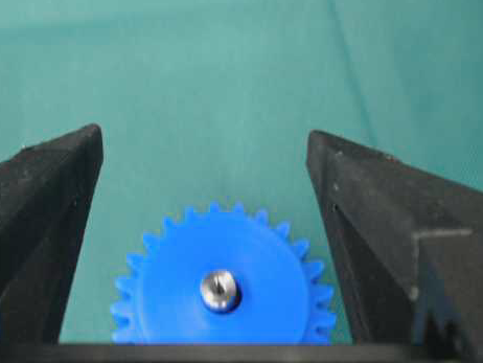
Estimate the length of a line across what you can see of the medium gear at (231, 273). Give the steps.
Real span ≈ 6.7 cm
Opposite edges: (132, 273), (320, 273)
Span in pixels = 320 - 132 = 188 px
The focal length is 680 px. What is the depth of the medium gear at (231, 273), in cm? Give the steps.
Depth = focal length × real span / span in pixels = 680 × 6.7 / 188 = 24.2 cm
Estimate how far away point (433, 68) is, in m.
0.326
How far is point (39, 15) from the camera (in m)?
0.352
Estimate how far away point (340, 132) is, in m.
0.310
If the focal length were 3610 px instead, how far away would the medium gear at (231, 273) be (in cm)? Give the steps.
Depth = focal length × real span / span in pixels = 3610 × 6.7 / 188 = 128.7 cm
